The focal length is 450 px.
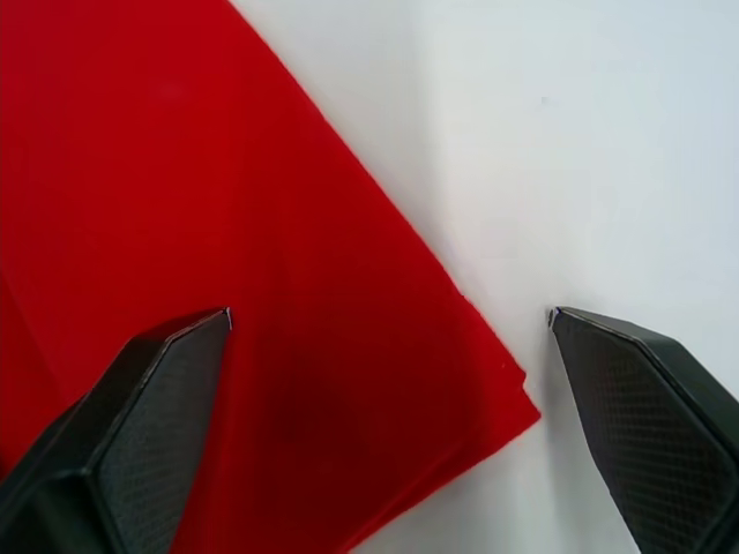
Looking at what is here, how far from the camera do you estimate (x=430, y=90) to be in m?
0.112

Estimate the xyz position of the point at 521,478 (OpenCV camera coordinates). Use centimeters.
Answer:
(3.2, 4.3, 9.4)

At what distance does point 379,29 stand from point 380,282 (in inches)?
2.64

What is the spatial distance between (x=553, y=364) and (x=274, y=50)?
10.2cm

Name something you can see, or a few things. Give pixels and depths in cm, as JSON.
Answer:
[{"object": "t-shirt", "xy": [230, 289], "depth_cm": 10.2}]

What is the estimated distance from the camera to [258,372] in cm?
9.5

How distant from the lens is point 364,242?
0.102 m

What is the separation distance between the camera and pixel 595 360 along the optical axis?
0.082m

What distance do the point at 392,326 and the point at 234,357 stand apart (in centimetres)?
3.4

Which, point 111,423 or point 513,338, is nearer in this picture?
point 111,423

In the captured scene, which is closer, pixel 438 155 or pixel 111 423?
pixel 111 423

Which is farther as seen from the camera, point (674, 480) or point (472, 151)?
point (472, 151)

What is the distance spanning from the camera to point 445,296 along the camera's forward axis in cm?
9.9

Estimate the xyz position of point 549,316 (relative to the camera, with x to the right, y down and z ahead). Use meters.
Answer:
(0.039, 0.010, 0.100)

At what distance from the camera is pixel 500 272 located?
102 millimetres

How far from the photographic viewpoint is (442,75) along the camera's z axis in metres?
0.112

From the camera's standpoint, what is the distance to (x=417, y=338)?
0.096 m

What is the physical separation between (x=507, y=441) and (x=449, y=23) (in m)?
0.102
